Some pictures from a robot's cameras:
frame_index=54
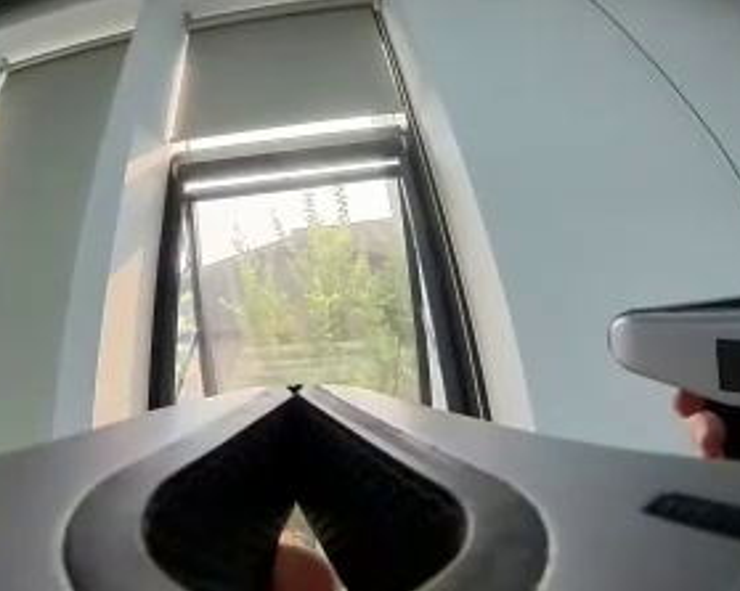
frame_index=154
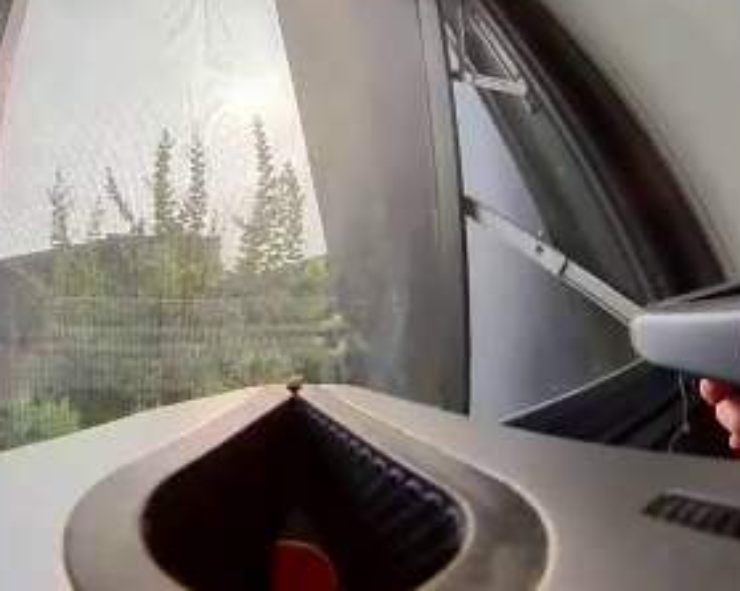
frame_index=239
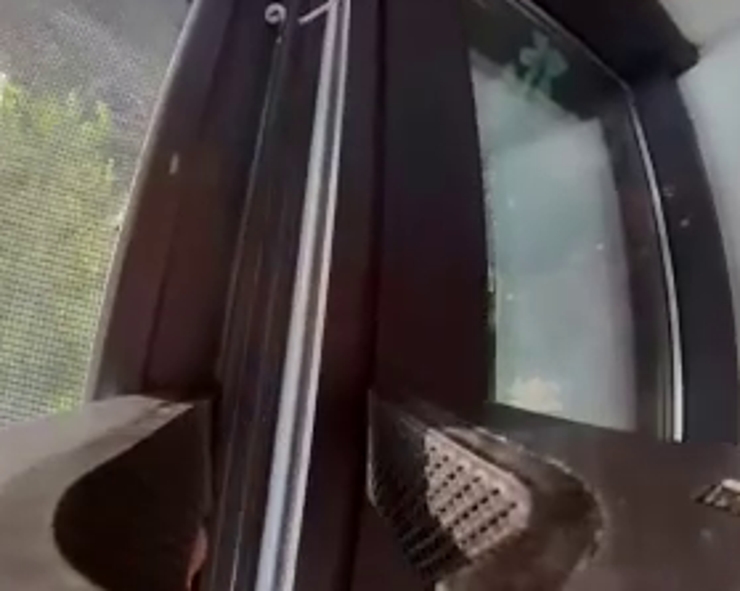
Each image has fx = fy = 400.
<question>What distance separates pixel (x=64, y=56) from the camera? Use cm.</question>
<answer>32.7cm</answer>
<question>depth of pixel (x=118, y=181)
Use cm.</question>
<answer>40.4cm</answer>
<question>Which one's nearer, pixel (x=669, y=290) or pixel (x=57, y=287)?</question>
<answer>Pixel (x=57, y=287)</answer>
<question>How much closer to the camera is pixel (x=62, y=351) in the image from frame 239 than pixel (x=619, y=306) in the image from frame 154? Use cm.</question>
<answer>9.0cm</answer>
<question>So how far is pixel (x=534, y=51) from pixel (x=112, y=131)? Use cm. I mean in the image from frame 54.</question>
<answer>111.6cm</answer>
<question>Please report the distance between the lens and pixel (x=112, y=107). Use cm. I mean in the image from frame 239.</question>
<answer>39.0cm</answer>
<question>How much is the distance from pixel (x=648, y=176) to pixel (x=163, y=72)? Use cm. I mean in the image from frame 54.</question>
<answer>132.4cm</answer>
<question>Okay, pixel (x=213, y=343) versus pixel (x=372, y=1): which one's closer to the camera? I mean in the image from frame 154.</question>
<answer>Pixel (x=213, y=343)</answer>
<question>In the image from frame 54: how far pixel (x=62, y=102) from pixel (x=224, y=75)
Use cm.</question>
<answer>62.5cm</answer>
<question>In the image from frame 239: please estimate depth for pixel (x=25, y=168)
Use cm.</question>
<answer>30.6cm</answer>
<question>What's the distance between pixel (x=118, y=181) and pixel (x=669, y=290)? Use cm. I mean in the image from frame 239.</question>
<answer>78.3cm</answer>
